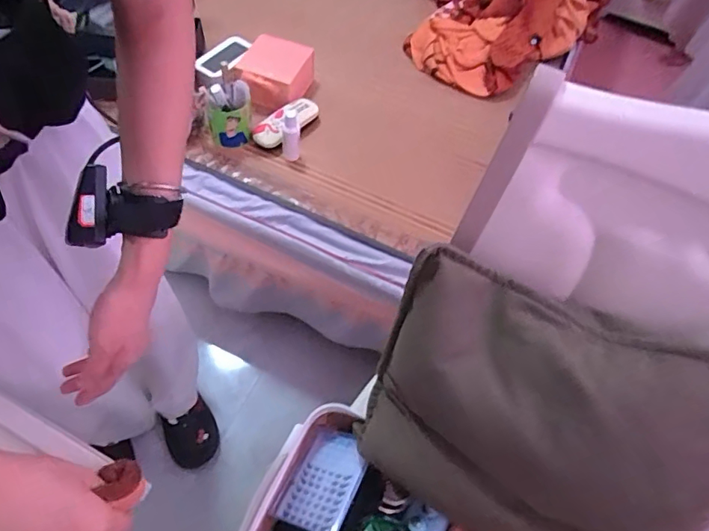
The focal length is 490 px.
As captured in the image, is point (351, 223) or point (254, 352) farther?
point (254, 352)

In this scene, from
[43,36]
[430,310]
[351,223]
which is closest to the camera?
[43,36]

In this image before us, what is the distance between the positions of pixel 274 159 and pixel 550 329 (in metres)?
0.635

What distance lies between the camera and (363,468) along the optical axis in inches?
25.60

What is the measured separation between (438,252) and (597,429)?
227mm

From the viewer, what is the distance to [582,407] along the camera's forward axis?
491 mm

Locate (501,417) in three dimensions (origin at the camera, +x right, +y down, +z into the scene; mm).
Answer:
(149, 158, 519)

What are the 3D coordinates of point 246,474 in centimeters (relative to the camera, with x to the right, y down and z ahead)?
(-24.6, 47.2, 106.7)

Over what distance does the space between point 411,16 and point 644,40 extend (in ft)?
2.903

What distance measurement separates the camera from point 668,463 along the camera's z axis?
18.78 inches

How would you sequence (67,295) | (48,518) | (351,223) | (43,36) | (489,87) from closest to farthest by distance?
(48,518)
(43,36)
(67,295)
(351,223)
(489,87)

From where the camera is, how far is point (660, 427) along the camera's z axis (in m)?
0.477

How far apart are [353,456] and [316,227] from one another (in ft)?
1.342

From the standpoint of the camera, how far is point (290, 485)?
2.180ft

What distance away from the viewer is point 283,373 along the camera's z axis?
3.861 feet

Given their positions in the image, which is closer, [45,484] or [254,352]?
[45,484]

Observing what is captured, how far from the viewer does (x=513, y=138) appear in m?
0.482

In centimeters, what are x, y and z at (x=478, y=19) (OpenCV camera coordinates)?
(28.1, -57.1, 120.4)

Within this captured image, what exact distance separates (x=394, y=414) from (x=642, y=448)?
0.851 feet

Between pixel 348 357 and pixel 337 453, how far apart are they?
462 mm

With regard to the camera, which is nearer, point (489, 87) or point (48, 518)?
point (48, 518)

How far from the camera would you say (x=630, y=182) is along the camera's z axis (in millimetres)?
466

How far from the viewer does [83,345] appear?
675 millimetres
